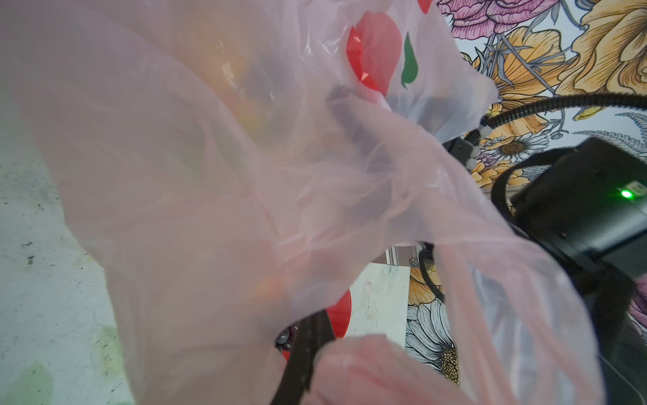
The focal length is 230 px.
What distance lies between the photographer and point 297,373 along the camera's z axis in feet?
0.20

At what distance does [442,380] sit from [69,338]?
265mm

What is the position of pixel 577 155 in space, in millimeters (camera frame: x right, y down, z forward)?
(166, -25, 145)

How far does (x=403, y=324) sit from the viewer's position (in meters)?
0.70

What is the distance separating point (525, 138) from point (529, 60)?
0.22 metres

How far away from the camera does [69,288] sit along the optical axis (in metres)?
0.18

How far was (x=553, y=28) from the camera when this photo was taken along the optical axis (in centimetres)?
37.6

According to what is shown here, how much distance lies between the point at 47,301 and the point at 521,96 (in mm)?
765

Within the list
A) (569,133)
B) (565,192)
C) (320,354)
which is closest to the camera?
(320,354)

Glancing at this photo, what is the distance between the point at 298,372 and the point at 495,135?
2.390 ft

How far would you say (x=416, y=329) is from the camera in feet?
2.50

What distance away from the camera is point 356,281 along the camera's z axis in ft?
1.69

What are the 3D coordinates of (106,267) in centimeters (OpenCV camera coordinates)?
(-18.2, 5.8, 19.6)

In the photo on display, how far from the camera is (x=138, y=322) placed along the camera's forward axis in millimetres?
187

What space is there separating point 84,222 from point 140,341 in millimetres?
102

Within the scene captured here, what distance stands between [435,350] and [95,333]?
2.728 ft

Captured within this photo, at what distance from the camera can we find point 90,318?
18.9 centimetres

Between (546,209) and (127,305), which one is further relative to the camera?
(127,305)

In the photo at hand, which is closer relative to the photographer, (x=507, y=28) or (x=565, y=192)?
(x=565, y=192)

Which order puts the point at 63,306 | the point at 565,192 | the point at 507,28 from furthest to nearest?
the point at 507,28
the point at 63,306
the point at 565,192

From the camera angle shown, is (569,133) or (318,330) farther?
(569,133)

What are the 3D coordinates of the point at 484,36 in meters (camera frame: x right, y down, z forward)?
(0.300, -0.267, 0.406)

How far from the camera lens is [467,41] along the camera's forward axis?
1.368ft
